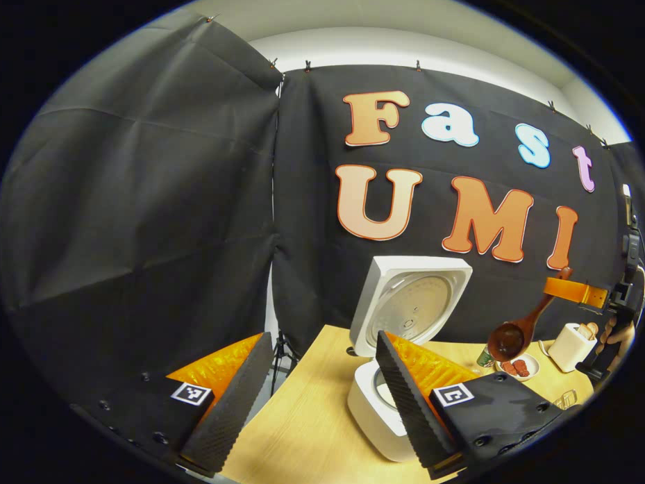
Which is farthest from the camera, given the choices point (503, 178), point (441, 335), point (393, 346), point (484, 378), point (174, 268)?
point (441, 335)

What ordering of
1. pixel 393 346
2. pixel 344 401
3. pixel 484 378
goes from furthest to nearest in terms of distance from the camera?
1. pixel 344 401
2. pixel 393 346
3. pixel 484 378

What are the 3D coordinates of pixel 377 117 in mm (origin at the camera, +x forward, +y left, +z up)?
(791, -233, 603)

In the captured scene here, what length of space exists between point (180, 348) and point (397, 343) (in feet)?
2.259

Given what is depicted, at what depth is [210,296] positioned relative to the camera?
0.658m

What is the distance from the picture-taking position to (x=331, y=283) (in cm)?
101.5

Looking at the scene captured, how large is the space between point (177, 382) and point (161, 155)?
60.8cm

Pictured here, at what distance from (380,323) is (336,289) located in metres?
0.608

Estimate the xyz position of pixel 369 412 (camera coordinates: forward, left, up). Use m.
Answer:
(0.288, -0.086, -0.356)

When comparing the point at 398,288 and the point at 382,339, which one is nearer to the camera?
the point at 382,339

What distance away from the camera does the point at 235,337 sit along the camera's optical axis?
784mm

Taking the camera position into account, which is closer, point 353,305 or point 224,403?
point 224,403

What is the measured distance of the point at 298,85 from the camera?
890 mm

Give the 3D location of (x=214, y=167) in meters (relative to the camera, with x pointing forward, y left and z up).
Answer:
(0.621, 0.350, 0.277)

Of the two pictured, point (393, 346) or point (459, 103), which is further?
point (459, 103)

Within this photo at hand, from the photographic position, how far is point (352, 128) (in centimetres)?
83.9

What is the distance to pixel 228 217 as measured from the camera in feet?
2.371

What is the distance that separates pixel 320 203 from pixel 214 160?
51.0cm

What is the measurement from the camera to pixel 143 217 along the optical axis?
409mm

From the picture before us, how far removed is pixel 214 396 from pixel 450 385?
0.105 metres

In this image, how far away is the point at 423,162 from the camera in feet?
2.454

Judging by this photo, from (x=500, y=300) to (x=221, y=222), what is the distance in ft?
3.680

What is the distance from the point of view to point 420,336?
0.452 m
